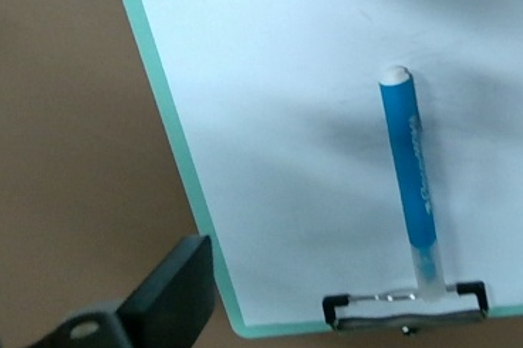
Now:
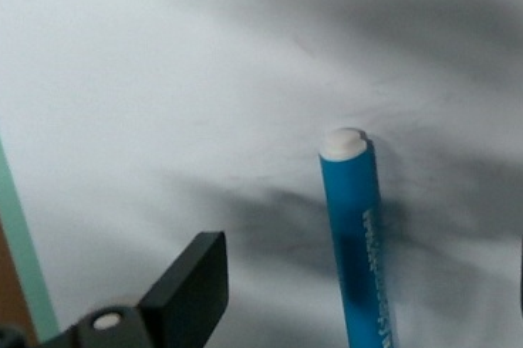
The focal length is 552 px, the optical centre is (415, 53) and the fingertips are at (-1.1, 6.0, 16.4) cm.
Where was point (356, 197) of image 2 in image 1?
[403, 109]
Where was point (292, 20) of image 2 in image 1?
out of view
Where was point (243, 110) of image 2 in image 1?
[328, 56]
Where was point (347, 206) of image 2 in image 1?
[398, 115]
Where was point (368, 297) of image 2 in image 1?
[414, 175]
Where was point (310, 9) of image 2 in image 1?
out of view
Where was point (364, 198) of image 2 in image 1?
[409, 110]
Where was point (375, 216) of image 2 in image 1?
[417, 121]
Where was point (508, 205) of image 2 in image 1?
[503, 114]
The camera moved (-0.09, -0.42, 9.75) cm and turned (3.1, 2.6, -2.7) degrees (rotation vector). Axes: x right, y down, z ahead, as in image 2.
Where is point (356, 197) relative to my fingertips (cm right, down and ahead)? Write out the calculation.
In image 1: (403, 109)
Lens distortion: small
With the camera's turn undone = (403, 109) rotated by (-3.1, -2.6, 2.7) degrees = (374, 138)
Disparity in y = 138 - 197 = -59 px
Pixels from centre = 138 - 53 = 85 px
Depth = (focal length * move down - pixels from centre * move ahead) / disparity = (552 * (-0.42) - 85 * 9.75) / (-59) = (-231.84 - 828.75) / (-59) = -1060.59 / (-59) = 18.0 cm
Right of the camera = (x - centre x) * depth / focal length = (356 - 415) * 18.0 / 552 = -1.9 cm
Down from the camera = (y - centre y) * depth / focal length = (197 - 53) * 18.0 / 552 = 4.7 cm
Offset = (right, down, depth) - fingertips = (-1.9, 4.7, 18.0) - (-1.1, 6.0, 16.4) = (-0.8, -1.3, 1.6) cm
Would the fingertips close on that exact spot? no
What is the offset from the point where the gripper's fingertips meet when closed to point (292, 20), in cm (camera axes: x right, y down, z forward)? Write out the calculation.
In image 1: out of view, so can't triangulate
Depth by eye: about 17.5 cm
Right of the camera = (x - centre x) * depth / focal length = (292 - 415) * 17.5 / 552 = -3.9 cm
Down from the camera = (y - centre y) * depth / focal length = (20 - 53) * 17.5 / 552 = -1.0 cm
Offset = (right, down, depth) - fingertips = (-3.9, -1.0, 17.5) - (-1.1, 6.0, 16.4) = (-2.8, -7.0, 1.1) cm
Would the fingertips close on that exact spot? no
